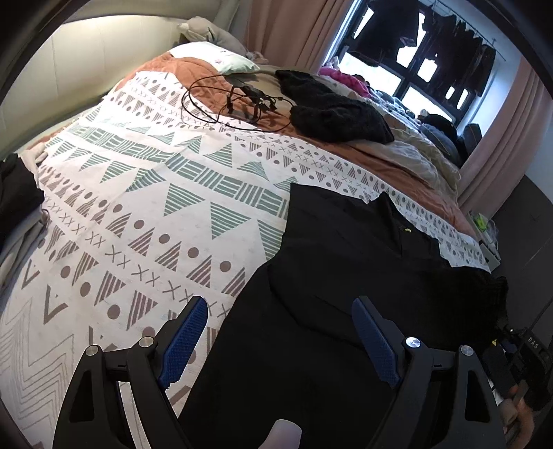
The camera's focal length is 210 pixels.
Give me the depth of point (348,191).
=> 48.4cm.
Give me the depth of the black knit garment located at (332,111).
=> 56.6cm.
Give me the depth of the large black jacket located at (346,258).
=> 30.0cm.
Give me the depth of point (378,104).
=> 122.9cm.
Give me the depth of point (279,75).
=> 75.6cm.
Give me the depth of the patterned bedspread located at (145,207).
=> 26.1cm.
